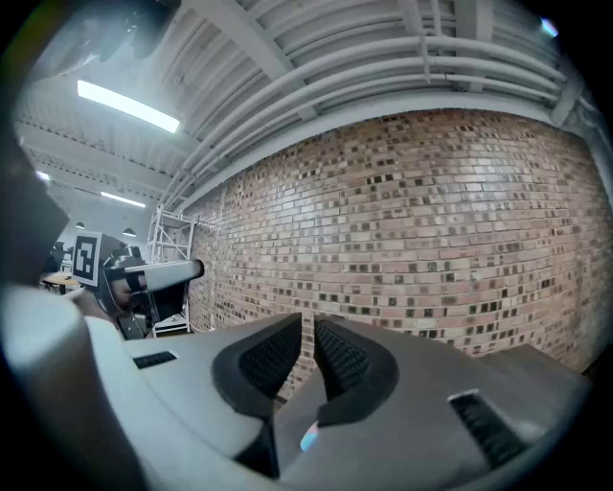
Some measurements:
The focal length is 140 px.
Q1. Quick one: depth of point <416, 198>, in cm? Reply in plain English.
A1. In camera coordinates, point <416, 198> has a depth of 69.3 centimeters.

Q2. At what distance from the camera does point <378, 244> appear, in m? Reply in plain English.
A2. In this image, the depth of point <378, 244> is roughly 0.766 meters.

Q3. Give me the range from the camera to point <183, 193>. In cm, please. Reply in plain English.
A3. Along the camera's viewing axis, point <183, 193> is 269.6 centimeters out.

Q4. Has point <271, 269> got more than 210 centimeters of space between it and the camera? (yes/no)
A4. no

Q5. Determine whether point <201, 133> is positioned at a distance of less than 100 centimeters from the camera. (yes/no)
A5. no

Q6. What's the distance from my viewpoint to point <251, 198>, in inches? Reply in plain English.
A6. Point <251, 198> is at a depth of 55.2 inches.

